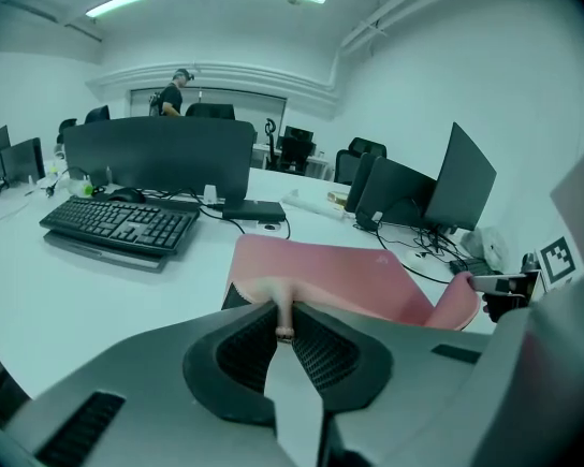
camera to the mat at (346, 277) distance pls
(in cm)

It's 33.1 cm away.

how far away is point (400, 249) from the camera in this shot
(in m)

About 0.496 m from the camera.

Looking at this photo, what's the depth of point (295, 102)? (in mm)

About 2648 mm.

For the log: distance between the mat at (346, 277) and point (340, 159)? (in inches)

Best guess: 53.7 in.

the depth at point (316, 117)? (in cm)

284.3 cm.

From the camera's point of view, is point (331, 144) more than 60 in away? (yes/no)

yes

